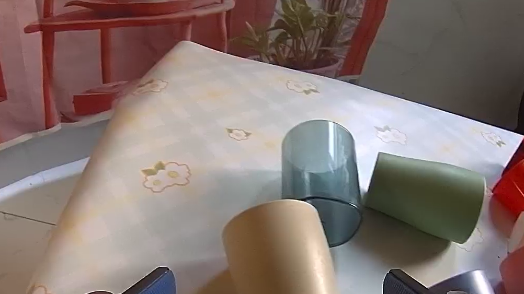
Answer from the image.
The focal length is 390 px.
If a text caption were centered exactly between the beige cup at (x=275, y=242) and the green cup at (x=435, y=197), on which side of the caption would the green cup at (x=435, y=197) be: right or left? right
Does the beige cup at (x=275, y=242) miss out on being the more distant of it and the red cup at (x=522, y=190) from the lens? yes
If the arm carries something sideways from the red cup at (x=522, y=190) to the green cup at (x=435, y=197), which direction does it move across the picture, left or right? left
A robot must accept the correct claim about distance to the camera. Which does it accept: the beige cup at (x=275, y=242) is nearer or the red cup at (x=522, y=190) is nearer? the beige cup is nearer
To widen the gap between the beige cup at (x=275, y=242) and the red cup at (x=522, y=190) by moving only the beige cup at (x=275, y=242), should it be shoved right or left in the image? left
